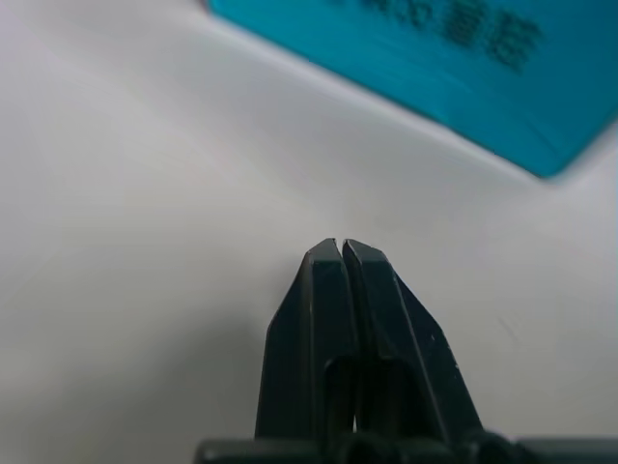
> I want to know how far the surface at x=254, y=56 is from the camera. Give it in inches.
6.8
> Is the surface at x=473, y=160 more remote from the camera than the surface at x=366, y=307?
Yep
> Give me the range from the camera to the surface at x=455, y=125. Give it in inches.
6.0
